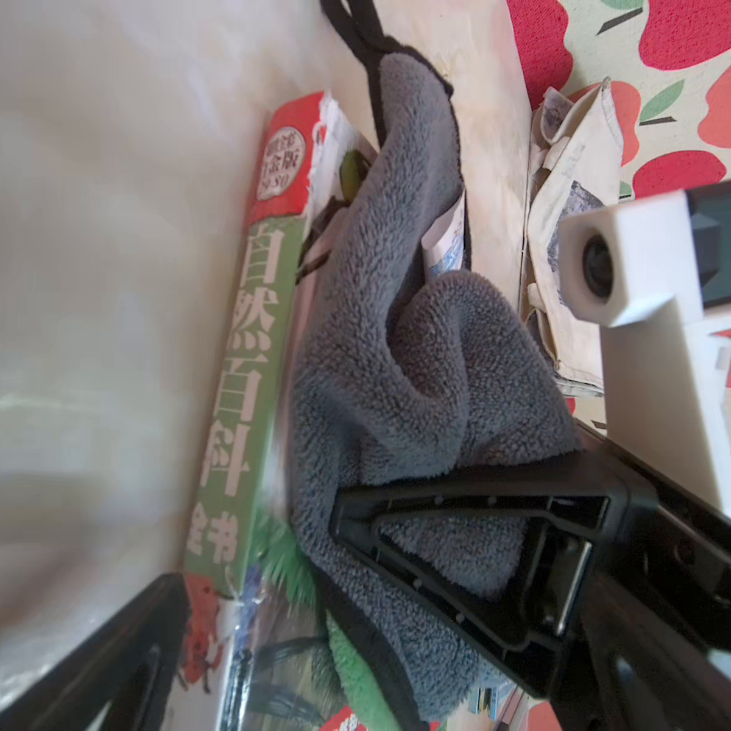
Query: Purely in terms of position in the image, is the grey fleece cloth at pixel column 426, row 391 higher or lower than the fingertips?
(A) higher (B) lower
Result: A
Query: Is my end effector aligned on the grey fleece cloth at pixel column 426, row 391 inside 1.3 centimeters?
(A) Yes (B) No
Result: B
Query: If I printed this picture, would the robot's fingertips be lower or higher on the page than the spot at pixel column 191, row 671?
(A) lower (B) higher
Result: B
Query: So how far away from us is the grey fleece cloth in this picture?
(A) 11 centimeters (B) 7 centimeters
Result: A
